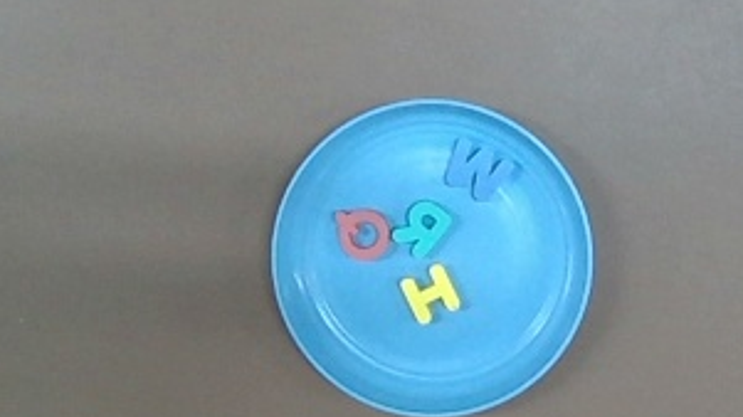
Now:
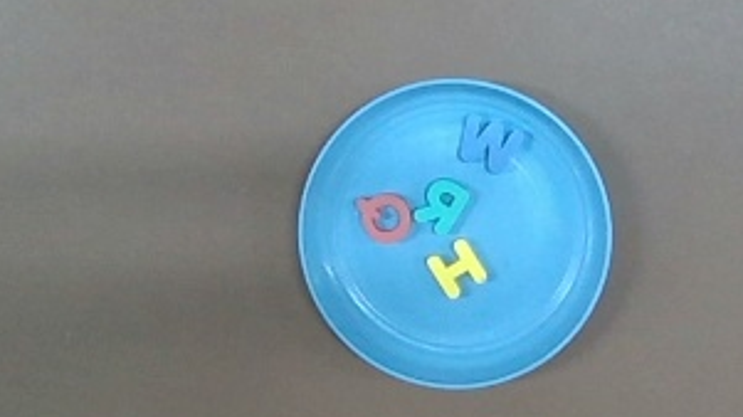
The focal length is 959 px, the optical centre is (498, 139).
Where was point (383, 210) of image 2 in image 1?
[362, 227]
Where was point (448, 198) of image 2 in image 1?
[429, 221]
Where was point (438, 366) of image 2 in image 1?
[400, 391]
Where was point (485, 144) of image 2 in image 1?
[472, 170]
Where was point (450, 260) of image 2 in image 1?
[424, 284]
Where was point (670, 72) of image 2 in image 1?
[667, 118]
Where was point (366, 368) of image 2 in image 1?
[325, 386]
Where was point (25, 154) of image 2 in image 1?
out of view
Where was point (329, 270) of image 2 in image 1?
[300, 283]
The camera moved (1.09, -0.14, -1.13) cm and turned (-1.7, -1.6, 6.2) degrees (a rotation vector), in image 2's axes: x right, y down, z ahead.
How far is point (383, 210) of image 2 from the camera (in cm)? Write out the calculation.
Same point in image 1: (362, 227)
Lens distortion: small
Without the rotation = (362, 227) rotated by (1.7, 1.6, -6.2) degrees = (398, 211)
Disparity in x = 398 − 383 = 15 px
Pixels from centre = 398 − 498 = -100 px
Depth = (focal length × move right − pixels from centre × move ahead) / disparity = (959 × 1.09 − (-100) × (-1.13)) / 15 = (1045.31 − 113) / 15 = 932.31 / 15 = 62.2 cm
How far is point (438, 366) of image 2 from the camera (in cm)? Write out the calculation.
Same point in image 1: (400, 391)
Lens distortion: small
Without the rotation = (400, 391) rotated by (1.7, 1.6, -6.2) degrees = (454, 368)
Disparity in x = 454 − 438 = 16 px
Pixels from centre = 454 − 498 = -44 px
Depth = (focal length × move right − pixels from centre × move ahead) / disparity = (959 × 1.09 − (-44) × (-1.13)) / 16 = (1045.31 − 49.72) / 16 = 995.59 / 16 = 62.2 cm
